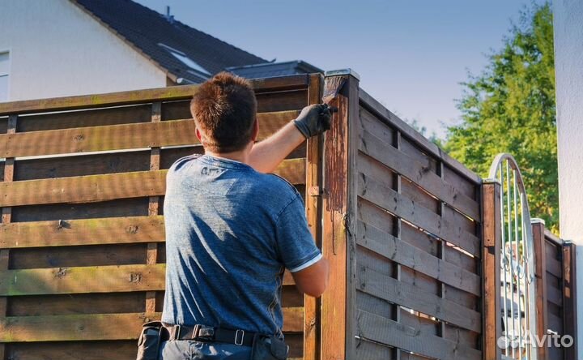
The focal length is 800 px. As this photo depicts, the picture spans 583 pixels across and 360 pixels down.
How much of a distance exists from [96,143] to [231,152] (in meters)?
1.42

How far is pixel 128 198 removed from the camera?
3752mm

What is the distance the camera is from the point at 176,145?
3.72 m

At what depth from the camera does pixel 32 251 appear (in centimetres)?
388

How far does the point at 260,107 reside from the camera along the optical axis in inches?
145

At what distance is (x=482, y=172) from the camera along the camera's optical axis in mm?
27812

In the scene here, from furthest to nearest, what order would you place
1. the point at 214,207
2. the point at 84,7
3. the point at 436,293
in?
the point at 84,7 → the point at 436,293 → the point at 214,207

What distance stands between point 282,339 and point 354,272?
2.31ft

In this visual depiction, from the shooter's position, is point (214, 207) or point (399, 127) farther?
point (399, 127)

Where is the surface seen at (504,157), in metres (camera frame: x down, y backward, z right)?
(-0.16, -5.86, 1.55)

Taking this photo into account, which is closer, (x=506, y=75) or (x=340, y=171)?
(x=340, y=171)

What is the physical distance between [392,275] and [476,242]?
4.77 ft

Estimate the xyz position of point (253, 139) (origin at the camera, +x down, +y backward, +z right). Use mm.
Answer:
(-138, -2721, -127)

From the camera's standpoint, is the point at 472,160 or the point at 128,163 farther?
the point at 472,160

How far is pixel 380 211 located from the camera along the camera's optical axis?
374 centimetres

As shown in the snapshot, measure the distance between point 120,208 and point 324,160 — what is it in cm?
102

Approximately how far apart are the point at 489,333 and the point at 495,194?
89 centimetres

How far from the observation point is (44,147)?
3.95m

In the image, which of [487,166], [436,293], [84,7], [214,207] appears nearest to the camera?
[214,207]

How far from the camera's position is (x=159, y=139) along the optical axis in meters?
3.75

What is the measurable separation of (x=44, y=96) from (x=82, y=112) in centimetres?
1311

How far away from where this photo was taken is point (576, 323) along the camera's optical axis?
787 centimetres

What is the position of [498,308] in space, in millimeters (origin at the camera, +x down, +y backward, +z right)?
(791, -4957, 1274)
